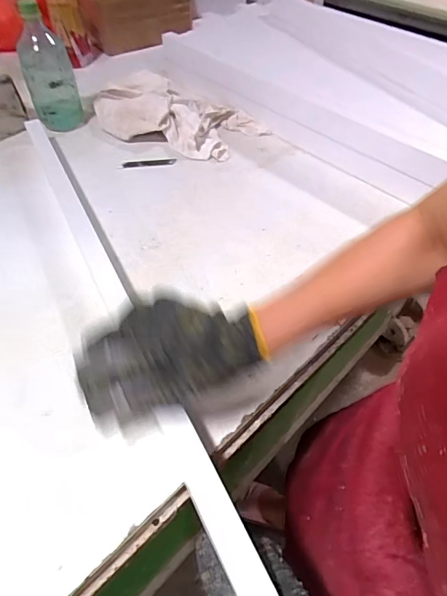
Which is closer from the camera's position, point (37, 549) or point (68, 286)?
point (37, 549)

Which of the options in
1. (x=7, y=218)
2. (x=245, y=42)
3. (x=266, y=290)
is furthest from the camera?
(x=245, y=42)

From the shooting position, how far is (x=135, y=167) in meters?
0.763

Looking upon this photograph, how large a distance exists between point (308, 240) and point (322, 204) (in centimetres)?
8.9

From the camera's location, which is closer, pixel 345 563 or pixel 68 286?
pixel 345 563

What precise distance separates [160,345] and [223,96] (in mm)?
671

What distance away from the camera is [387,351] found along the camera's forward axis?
139.8cm

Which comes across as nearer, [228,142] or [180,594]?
[228,142]

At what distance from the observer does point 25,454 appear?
433 mm

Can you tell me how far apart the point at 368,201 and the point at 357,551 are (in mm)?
481

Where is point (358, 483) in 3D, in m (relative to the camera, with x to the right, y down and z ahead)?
(0.124, 0.170, 0.390)

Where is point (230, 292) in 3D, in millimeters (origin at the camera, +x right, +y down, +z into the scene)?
(9, -8, 561)

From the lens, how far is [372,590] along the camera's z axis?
355 millimetres

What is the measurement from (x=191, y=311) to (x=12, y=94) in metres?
0.681

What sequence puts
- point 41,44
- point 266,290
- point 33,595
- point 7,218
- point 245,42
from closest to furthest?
1. point 33,595
2. point 266,290
3. point 7,218
4. point 41,44
5. point 245,42

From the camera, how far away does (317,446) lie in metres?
0.590

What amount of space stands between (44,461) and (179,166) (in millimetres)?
520

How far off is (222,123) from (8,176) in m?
0.405

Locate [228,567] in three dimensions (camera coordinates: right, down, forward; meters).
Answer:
(0.004, 0.209, 0.334)

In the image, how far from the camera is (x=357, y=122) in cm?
67.2

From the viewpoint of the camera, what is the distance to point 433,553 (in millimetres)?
214

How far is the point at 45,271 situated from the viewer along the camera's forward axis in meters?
0.593

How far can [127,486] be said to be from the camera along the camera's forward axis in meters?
0.404
